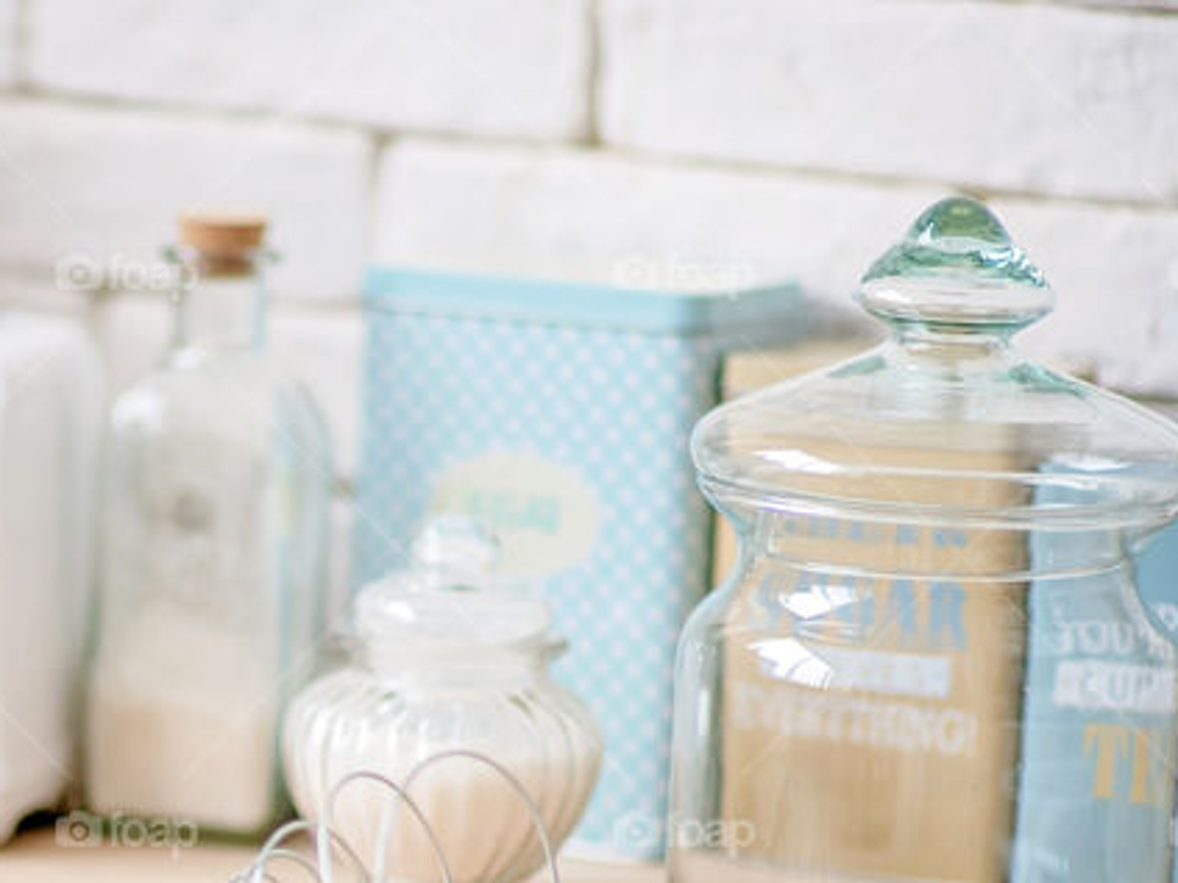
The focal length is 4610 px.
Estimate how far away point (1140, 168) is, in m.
1.440
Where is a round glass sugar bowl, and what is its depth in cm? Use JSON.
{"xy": [928, 672], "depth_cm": 136.3}
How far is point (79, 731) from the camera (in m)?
1.508
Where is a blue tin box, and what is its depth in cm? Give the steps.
Position in the image: (563, 474)
Opposite edges: (497, 279), (658, 853)
Apparent span = sqrt((658 - 497)**2 + (853 - 279)**2) = 596 px
True span ~ 18.9 cm
Distance = focal length * true span / apparent span = 4610 * 18.9 / 596 = 146.2 cm
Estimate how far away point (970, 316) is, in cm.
129.9
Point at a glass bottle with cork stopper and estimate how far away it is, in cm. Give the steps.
Position in the image: (207, 552)
Opposite edges: (185, 820), (235, 218)
Apparent span = sqrt((235 - 185)**2 + (820 - 218)**2) = 604 px
True span ~ 19.3 cm
Distance = focal length * true span / apparent span = 4610 * 19.3 / 604 = 147.3 cm
